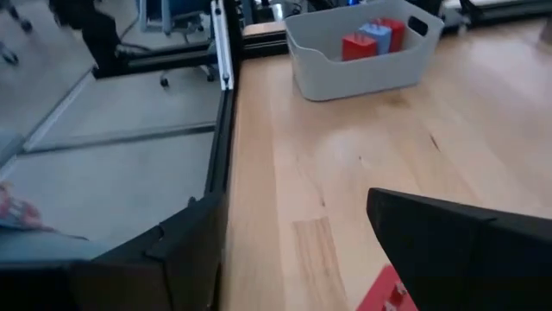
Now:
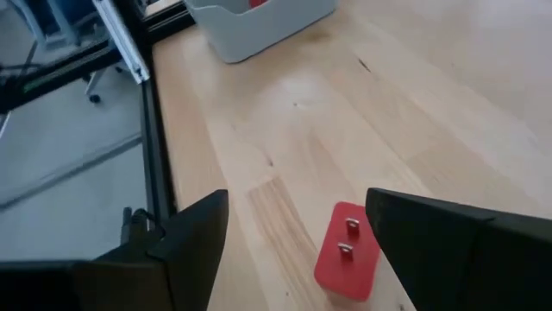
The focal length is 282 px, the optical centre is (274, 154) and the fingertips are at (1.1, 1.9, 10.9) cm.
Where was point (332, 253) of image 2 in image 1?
[373, 308]
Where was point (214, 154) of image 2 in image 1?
[273, 176]
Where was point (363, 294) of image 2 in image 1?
out of view
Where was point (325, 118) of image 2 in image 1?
[384, 179]
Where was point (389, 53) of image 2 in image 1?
[461, 138]
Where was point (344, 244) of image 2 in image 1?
[389, 305]
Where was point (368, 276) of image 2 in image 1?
out of view
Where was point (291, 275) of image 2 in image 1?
out of view
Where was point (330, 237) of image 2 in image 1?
[374, 294]
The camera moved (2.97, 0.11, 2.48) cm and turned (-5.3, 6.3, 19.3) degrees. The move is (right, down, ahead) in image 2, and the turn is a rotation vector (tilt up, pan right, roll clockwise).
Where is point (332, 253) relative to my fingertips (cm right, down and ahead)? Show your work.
Same point in image 1: (373, 308)
Lens distortion: small
Corrected for the turn = (373, 308) rotated by (5.3, -6.3, -19.3) degrees = (374, 238)
Parallax in x = 374 - 332 = 42 px
Pixels from centre = 374 - 274 = 100 px
Depth = (focal length × move right - pixels from centre × move ahead) / parallax = (282 × 2.97 - 100 × 2.48) / 42 = (837.54 - 248) / 42 = 589.54 / 42 = 14.0 cm
Right of the camera = (x - centre x) × depth / focal length = (332 - 274) × 14.0 / 282 = 2.9 cm
Down from the camera = (y - centre y) × depth / focal length = (253 - 154) × 14.0 / 282 = 4.9 cm
From the fingertips = (right, down, depth) - fingertips = (2.9, 4.9, 14.0) - (1.1, 1.9, 10.9) = (1.8, 3.0, 3.1) cm
Would the fingertips close on that exact spot? no
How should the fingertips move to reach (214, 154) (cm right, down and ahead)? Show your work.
Same point in image 1: (273, 176)
Lens distortion: small
Corrected for the turn = (273, 176) rotated by (5.3, -6.3, -19.3) degrees = (245, 155)
Parallax in x = 245 - 214 = 31 px
Pixels from centre = 245 - 274 = -29 px
Depth = (focal length × move right - pixels from centre × move ahead) / parallax = (282 × 2.97 - (-29) × 2.48) / 31 = (837.54 - (-71.92)) / 31 = 909.46 / 31 = 29.3 cm
Right of the camera = (x - centre x) × depth / focal length = (214 - 274) × 29.3 / 282 = -6.2 cm
Down from the camera = (y - centre y) × depth / focal length = (154 - 154) × 29.3 / 282 = 0.0 cm
From the fingertips = (right, down, depth) - fingertips = (-6.2, 0.0, 29.3) - (1.1, 1.9, 10.9) = (-7.3, -1.9, 18.4) cm
Would the fingertips close on that exact spot? no
